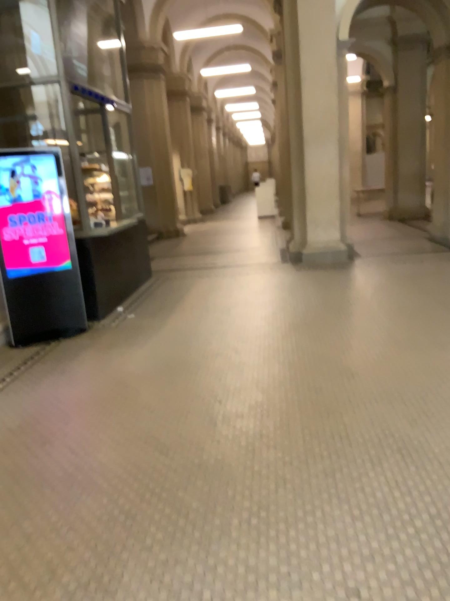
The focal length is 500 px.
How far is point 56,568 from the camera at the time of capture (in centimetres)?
196

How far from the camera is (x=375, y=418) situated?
291cm

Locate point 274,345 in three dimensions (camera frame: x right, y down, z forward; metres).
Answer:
(0.41, 0.39, 4.26)

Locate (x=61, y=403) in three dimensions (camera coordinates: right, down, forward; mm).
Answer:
(-1144, 727, 3477)

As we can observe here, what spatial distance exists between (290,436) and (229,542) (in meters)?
0.87

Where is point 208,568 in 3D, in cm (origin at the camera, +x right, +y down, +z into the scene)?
(-7, 102, 190)

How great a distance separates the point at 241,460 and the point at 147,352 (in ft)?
6.39

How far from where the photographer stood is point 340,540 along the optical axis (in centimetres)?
199

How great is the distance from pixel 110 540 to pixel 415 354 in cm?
267

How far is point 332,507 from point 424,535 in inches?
14.8

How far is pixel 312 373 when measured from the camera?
362 cm

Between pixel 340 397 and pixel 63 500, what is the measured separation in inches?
68.9

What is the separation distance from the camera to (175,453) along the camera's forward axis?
273 cm

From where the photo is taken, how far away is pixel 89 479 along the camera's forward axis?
255 cm

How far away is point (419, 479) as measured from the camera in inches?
91.7

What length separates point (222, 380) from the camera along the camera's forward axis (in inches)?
144

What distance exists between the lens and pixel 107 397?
3.53 m
